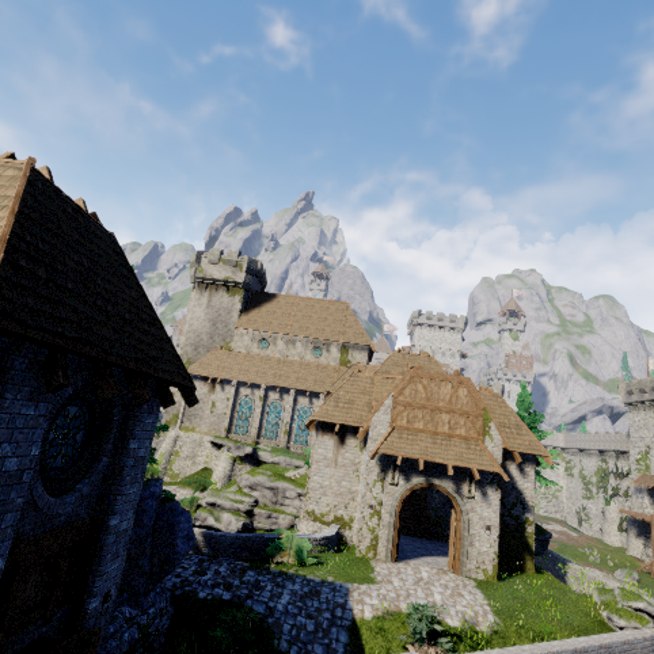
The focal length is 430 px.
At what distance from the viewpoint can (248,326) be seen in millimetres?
48228

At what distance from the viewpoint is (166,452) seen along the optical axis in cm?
4148

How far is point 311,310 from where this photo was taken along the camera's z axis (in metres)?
50.7

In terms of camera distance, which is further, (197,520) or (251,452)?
(251,452)

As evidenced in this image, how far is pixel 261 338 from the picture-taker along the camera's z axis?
48.1 metres

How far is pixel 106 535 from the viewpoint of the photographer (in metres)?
8.64

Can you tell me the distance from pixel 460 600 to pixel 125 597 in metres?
12.6

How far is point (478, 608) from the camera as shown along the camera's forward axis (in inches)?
657

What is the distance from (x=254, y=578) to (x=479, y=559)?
1087cm

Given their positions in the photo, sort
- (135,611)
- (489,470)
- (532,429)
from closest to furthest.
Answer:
(135,611)
(489,470)
(532,429)

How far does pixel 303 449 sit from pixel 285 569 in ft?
78.8

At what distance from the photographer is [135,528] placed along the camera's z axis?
11.5 meters

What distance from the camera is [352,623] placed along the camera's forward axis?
1428 centimetres

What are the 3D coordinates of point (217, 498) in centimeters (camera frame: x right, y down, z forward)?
(-689, 1069, 2717)

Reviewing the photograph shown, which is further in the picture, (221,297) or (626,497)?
(626,497)

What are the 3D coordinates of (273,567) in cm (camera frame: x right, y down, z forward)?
(-212, 929, 1702)

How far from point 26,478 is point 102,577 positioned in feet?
12.4

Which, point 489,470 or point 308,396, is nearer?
point 489,470

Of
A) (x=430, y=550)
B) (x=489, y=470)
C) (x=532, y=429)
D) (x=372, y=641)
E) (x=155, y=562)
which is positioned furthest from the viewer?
(x=532, y=429)

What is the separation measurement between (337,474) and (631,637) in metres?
13.5

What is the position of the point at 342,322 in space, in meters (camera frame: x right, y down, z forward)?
(1.63, -0.56, 49.42)

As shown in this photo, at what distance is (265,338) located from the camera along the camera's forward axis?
48143mm

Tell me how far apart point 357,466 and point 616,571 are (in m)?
44.5
